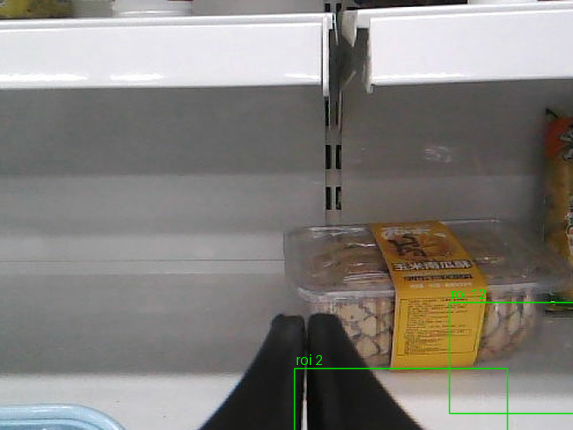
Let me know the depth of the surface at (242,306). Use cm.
~62.6 centimetres.
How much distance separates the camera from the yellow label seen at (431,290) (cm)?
~44.7 centimetres.
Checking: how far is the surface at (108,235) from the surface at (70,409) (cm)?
~40.5 centimetres.
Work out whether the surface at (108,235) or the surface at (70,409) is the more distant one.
The surface at (108,235).
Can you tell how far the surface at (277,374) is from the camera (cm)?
~8.9 centimetres.
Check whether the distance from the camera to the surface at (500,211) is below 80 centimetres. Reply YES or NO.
YES.
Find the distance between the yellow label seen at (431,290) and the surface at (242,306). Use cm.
~24.5 centimetres.
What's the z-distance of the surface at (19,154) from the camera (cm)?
~67.3 centimetres.
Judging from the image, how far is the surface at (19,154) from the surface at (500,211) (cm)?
~55.9 centimetres.
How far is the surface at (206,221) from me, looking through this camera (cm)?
~68.1 centimetres.
